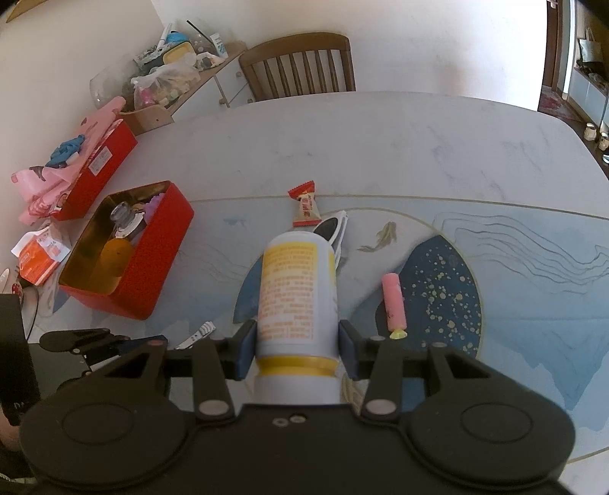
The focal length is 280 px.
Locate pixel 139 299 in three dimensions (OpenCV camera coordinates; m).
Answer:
(-0.189, 0.047, 0.297)

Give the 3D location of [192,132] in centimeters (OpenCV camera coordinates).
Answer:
(-24.6, -29.4, 57.4)

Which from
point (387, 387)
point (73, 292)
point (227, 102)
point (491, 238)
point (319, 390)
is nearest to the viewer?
point (387, 387)

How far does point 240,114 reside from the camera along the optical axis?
550 mm

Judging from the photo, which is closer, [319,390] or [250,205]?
[319,390]

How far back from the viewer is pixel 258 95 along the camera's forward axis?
107.0 centimetres

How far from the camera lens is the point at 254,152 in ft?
1.459

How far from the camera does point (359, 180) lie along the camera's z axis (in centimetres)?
34.8

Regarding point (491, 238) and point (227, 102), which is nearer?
point (491, 238)

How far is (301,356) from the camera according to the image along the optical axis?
4.47 inches

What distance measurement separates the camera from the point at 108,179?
59.5 centimetres

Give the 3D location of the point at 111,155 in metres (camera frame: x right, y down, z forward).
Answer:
(-0.489, -0.274, 0.584)

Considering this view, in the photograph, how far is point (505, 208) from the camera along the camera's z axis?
0.267 meters

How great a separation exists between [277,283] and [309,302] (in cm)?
1.8

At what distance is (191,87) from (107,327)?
2.535 ft

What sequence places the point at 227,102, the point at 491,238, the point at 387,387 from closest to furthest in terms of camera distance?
the point at 387,387, the point at 491,238, the point at 227,102

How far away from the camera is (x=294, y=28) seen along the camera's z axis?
0.852 m

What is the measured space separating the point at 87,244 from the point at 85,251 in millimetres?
14

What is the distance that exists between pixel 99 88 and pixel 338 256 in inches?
36.62

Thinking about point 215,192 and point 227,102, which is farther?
point 227,102

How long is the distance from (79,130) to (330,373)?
2.914 ft

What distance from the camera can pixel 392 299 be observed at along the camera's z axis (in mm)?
236

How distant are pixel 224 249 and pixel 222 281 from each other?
4.5 cm
